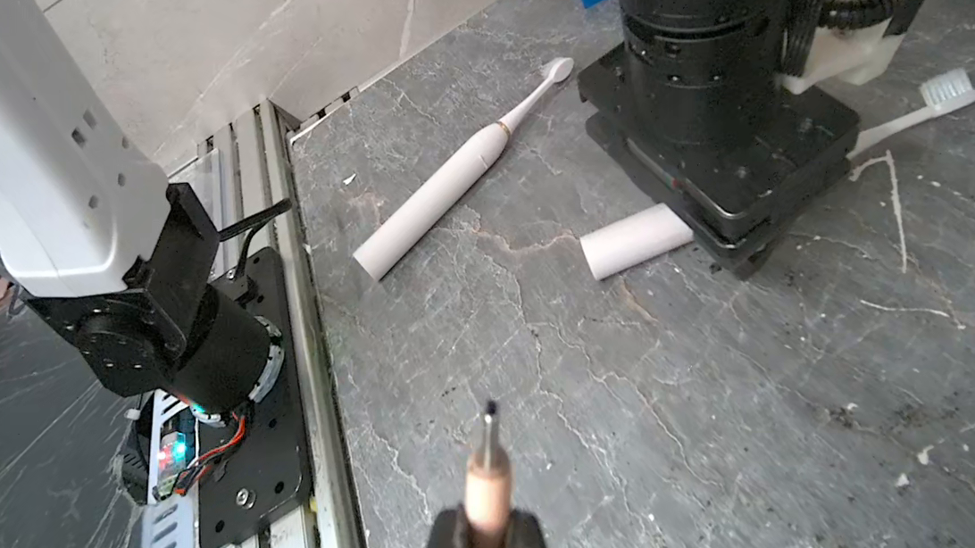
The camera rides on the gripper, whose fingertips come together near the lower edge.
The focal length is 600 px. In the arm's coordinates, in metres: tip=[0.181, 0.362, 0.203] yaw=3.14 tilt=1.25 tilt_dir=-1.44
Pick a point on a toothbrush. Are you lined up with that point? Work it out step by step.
Toothbrush: pixel (635, 241)
Going straight down, the gripper lands at: (495, 540)
Error right in the picture ≈ 0.015 m
Error up in the picture ≈ 0.180 m
Picture right, in the arm's axes = (cos(yaw), sin(yaw)) = (cos(3.14), sin(3.14)) = (-1.000, 0.002)
Picture up, in the arm's axes = (-sin(yaw), cos(yaw)) = (-0.002, -1.000)
Move = error right · picture right + error up · picture up = 0.015 · (-1.000, 0.002) + 0.180 · (-0.002, -1.000) = (-0.015, -0.180) m
Goal = tip + move = (0.181, 0.362) + (-0.015, -0.180) = (0.166, 0.182) m
Length of the move = √((-0.015)² + (-0.180)²) = 0.181 m
Lined up (within 0.02 m)? 0.181 ≥ 0.02, so no
